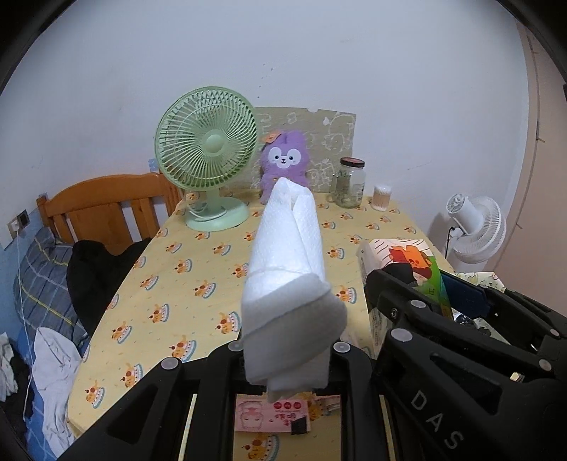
Query: Estimate the camera's range to the folded white paper towel near (287, 269). Report lengths in cm. No need to be exact.
Result: roughly 7 cm
Query: distance from camera to the surface at (269, 266) in cm? No need to be exact.
Result: roughly 7 cm
Query: What is the distance between the camera and the surface at (138, 196) in cm? No need to be exact.
Result: roughly 63 cm
Query: Any idea how far the folded white paper towel near (287, 269) is from the surface at (453, 133) in cm? No need to be exact.
Result: roughly 93 cm
Query: Please estimate how far the surface at (286, 62) lies from the surface at (270, 100). Report lengths in cm. No need to be exact.
Result: roughly 14 cm
Query: Next, the distance between the surface at (138, 196) and the surface at (269, 266). Report lengths in cm. No need to be exact.
Result: roughly 79 cm
